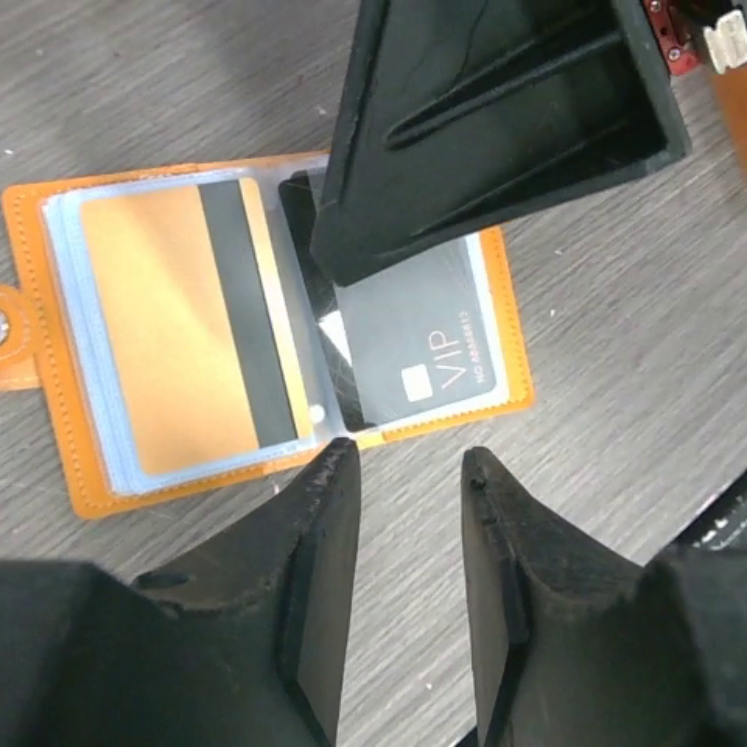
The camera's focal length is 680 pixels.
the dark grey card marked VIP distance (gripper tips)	8.6cm
